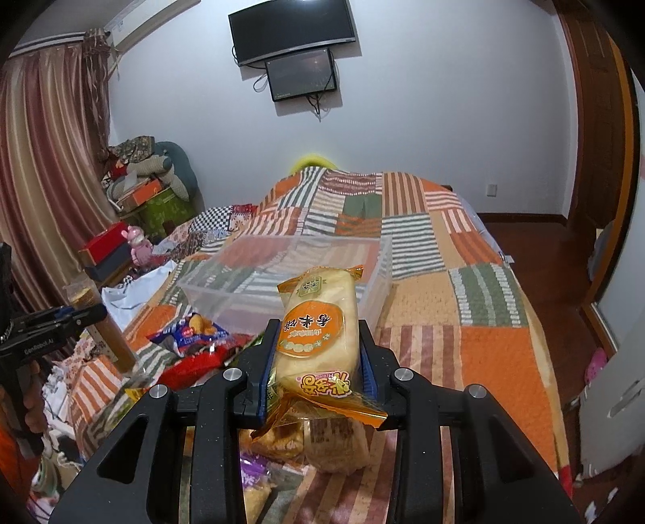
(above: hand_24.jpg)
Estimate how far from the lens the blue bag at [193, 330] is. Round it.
10 inches, roughly.
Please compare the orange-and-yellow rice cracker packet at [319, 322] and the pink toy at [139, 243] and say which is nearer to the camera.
Pretty sure it's the orange-and-yellow rice cracker packet.
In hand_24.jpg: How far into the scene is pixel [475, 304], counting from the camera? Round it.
The depth is 10 inches.
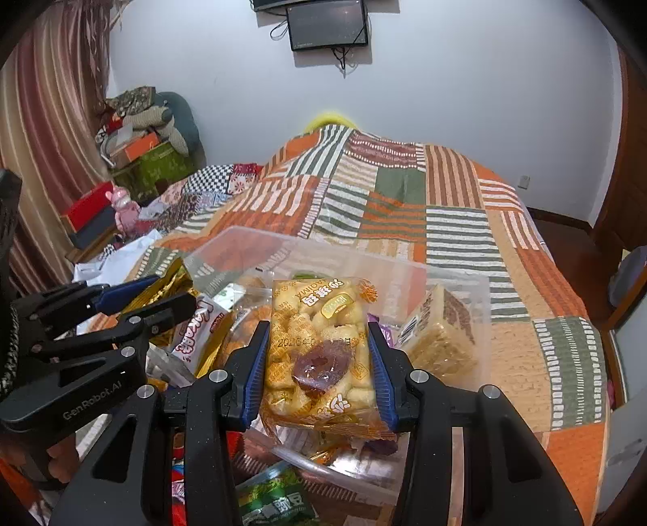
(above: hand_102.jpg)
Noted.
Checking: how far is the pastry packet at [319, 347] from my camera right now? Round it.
About 4 inches.
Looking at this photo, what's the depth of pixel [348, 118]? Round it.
47 inches, roughly.
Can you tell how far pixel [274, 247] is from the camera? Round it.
Roughly 9 inches.
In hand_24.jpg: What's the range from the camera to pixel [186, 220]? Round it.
Approximately 65 inches.
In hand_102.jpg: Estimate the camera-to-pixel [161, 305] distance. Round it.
Around 5 inches.
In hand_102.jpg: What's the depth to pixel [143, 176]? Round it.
I'd estimate 45 inches.
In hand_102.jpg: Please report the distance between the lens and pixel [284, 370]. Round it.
About 4 inches from the camera.
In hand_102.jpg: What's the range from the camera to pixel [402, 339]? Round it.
The depth is 6 inches.
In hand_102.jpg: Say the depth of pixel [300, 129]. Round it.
It's roughly 51 inches from the lens.
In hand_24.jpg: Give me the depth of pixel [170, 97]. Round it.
51 inches from the camera.
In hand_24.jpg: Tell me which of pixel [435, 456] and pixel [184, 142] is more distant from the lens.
Pixel [184, 142] is the more distant one.
